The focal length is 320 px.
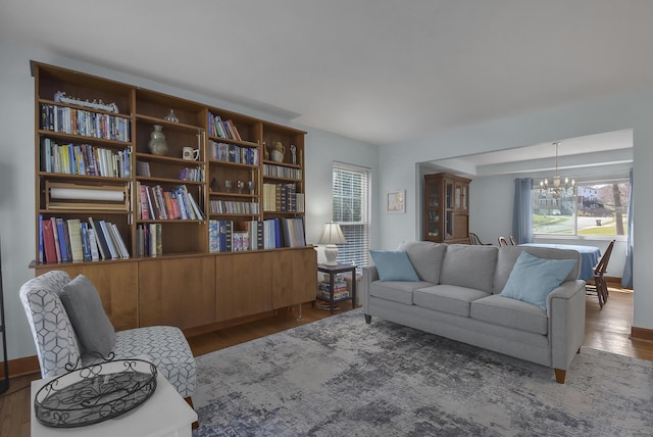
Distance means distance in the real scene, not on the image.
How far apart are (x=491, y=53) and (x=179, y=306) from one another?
3.36 metres

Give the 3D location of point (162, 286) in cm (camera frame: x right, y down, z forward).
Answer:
(-142, 59, 275)

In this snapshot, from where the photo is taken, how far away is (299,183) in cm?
407

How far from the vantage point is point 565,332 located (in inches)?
87.4

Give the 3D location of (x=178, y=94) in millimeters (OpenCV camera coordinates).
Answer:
(-1512, -1263, 3232)

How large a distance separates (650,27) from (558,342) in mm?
2222

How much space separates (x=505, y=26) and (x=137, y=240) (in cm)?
326

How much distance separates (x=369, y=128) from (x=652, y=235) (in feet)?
10.8

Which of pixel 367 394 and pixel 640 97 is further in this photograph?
pixel 640 97

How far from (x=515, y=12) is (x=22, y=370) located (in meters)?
4.32

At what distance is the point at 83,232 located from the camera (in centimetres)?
249

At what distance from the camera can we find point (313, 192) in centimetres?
452

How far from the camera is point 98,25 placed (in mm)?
2141

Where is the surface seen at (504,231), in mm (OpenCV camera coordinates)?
(4069, 291, 7254)

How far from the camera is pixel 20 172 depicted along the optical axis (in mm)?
2469

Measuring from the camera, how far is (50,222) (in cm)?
239

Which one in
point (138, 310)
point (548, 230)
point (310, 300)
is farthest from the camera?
point (548, 230)

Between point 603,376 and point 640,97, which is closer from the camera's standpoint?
point 603,376

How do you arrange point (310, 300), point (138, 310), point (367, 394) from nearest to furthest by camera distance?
point (367, 394)
point (138, 310)
point (310, 300)

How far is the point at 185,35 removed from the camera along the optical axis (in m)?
2.25

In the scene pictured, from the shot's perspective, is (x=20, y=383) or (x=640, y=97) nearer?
(x=20, y=383)

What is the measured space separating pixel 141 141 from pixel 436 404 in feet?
10.8

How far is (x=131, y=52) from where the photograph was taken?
2.51 m
